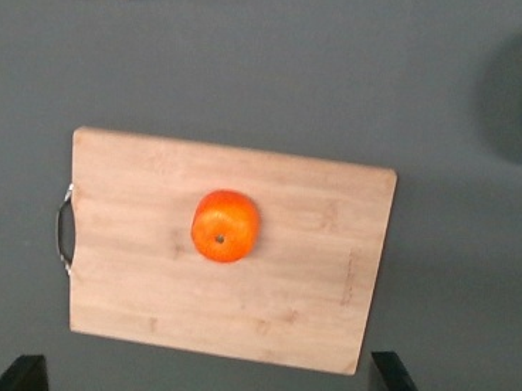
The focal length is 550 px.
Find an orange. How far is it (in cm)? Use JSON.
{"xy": [227, 217], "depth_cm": 51.9}
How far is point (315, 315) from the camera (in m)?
0.598
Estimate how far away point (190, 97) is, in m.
0.555
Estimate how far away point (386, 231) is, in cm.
57.6
